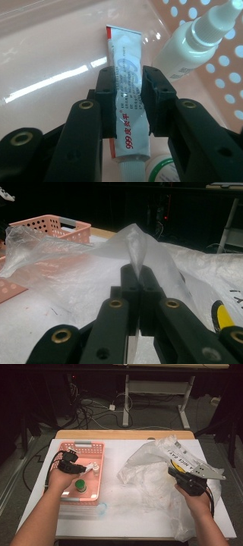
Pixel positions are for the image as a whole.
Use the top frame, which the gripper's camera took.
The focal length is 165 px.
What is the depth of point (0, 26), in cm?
14.7
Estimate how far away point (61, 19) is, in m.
0.157
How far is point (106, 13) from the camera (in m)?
0.163
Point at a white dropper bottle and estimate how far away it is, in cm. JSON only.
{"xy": [193, 42], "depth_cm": 9.9}
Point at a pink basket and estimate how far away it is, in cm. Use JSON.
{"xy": [35, 57], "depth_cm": 14.7}
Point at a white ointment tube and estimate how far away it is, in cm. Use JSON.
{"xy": [124, 45], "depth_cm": 12.5}
